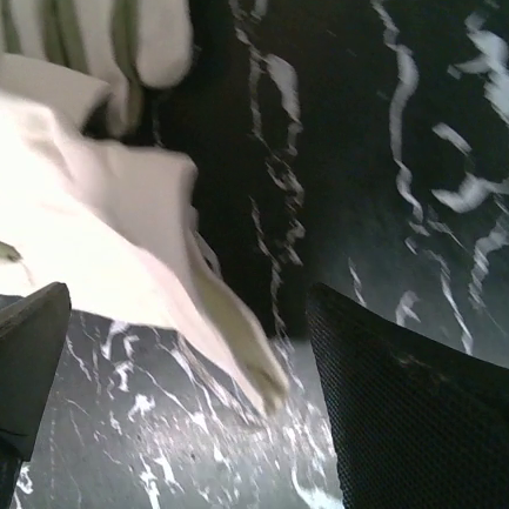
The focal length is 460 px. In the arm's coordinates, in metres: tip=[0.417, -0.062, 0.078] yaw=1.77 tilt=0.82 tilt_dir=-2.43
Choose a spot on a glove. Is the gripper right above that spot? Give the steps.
Glove: at (47, 203)
Going straight down, the gripper lands at: (254, 256)
Gap right in the image ≈ -0.096 m
Gap up in the image ≈ 0.019 m
Image right, in the arm's axes = (cos(yaw), sin(yaw)) = (cos(1.77), sin(1.77)) = (-0.198, 0.980)
Image up, in the arm's axes = (-sin(yaw), cos(yaw)) = (-0.980, -0.198)
Move = gap right × image right + gap up × image up = -0.096 × (-0.198, 0.980) + 0.019 × (-0.980, -0.198) = (0.000, -0.098) m
New position = tip + move = (0.417, -0.062) + (0.000, -0.098) = (0.417, -0.160) m
Distance to move = √(0.000² + (-0.098)²) = 0.098 m
Lined up (within 0.02 m)? 0.098 ≥ 0.02, so no
